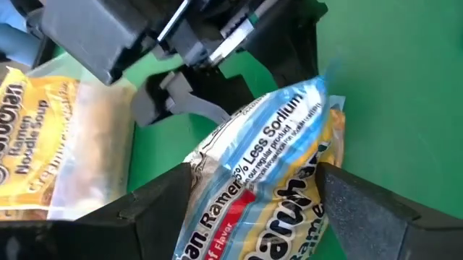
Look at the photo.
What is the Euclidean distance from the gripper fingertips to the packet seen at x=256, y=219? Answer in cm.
Close to 2.1 cm.
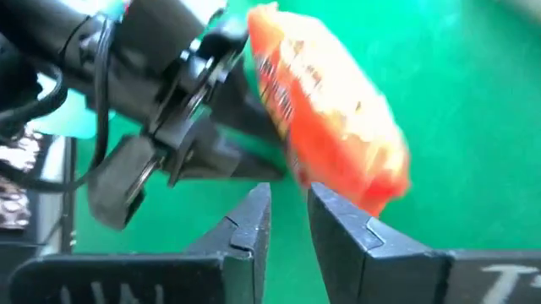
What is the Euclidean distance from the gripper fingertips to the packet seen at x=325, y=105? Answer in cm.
Close to 4.7 cm.
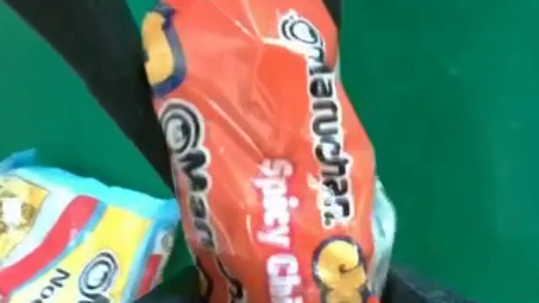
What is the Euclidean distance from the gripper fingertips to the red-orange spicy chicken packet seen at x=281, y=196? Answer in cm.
Close to 3.9 cm.
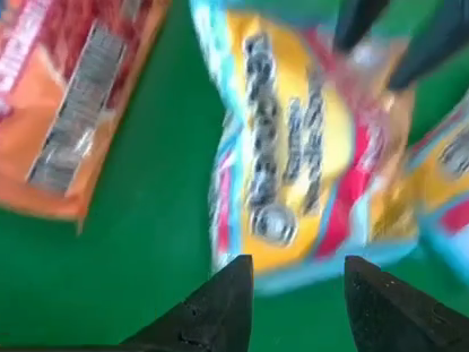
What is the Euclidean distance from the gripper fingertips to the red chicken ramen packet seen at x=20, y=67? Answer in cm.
Close to 12.5 cm.
